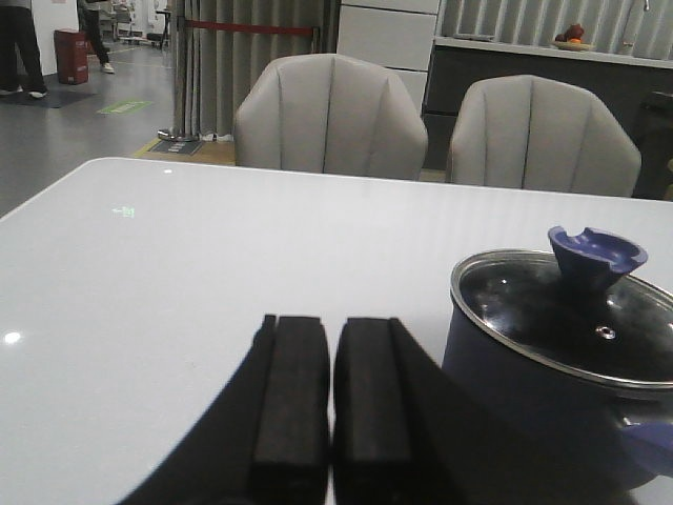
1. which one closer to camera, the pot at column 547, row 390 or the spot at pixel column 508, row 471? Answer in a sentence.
Checking the pot at column 547, row 390 against the spot at pixel column 508, row 471, the one with less depth is the spot at pixel column 508, row 471.
